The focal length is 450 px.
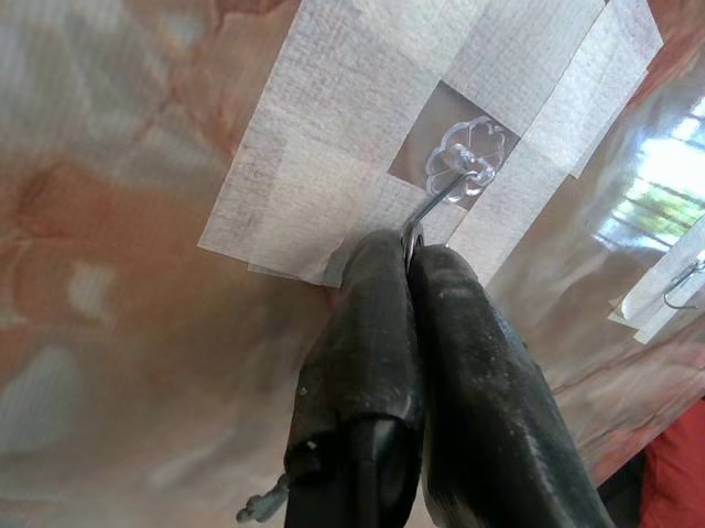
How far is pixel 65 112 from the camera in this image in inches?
2.72

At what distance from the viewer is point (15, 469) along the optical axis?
10.4 cm

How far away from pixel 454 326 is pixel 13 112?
2.94 inches

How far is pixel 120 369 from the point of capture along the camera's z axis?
0.334 feet

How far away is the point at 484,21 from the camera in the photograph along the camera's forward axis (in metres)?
0.092

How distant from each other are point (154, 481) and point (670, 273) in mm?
250

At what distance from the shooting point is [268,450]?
0.494 ft

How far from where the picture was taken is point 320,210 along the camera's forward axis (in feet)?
0.332

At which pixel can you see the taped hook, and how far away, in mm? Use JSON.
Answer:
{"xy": [463, 165], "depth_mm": 114}

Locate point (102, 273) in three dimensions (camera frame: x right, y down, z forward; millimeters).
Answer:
(-49, 2, 87)

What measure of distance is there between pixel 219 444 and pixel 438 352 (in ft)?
0.323

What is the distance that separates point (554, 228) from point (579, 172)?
0.069ft

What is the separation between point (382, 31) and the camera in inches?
3.27

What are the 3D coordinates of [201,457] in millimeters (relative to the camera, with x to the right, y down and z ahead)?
(-46, 60, 136)

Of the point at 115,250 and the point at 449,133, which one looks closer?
the point at 115,250

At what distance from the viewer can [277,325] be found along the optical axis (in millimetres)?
117

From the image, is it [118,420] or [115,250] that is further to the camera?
[118,420]

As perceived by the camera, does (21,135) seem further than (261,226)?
No
